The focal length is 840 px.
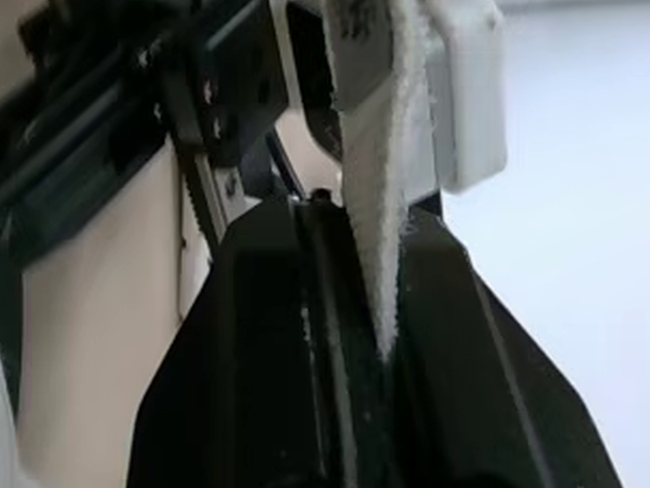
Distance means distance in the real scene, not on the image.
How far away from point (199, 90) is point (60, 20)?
0.150 feet

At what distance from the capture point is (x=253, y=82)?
211 mm

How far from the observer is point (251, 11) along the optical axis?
0.661 feet

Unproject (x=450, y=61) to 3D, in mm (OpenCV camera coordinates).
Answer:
(26, -38, 174)

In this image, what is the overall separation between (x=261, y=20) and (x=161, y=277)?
0.643ft

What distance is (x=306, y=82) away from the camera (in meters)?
0.219

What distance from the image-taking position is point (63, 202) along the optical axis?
0.182 metres

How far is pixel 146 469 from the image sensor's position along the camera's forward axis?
0.205 ft

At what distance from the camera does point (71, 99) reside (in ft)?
0.602

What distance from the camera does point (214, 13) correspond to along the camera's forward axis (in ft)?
0.645

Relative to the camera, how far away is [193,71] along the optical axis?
19.1 centimetres

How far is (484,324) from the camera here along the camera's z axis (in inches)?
2.69

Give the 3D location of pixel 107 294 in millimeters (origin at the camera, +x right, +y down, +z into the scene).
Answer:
(-83, 19, 317)

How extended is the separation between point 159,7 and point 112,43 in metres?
0.015

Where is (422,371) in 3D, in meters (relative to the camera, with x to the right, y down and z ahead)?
(0.007, 0.009, 0.064)
